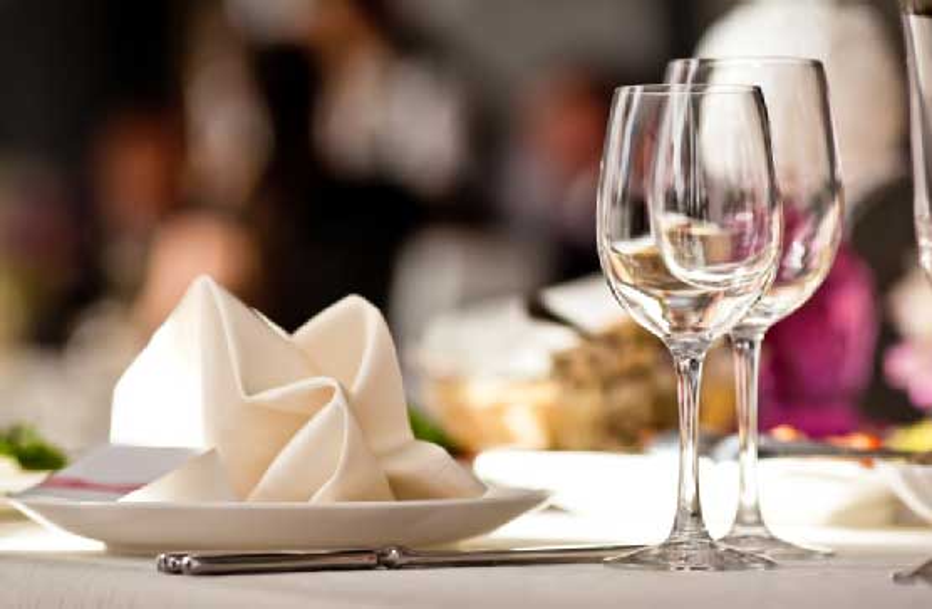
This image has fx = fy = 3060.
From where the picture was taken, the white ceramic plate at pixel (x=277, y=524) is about 1.24 m away.
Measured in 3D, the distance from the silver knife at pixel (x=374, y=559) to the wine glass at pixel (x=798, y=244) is 0.28 m.
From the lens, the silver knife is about 1.20 m away.
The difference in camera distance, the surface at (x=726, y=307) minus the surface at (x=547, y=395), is -0.55 m.
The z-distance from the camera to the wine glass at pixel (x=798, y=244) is 1.38 m.
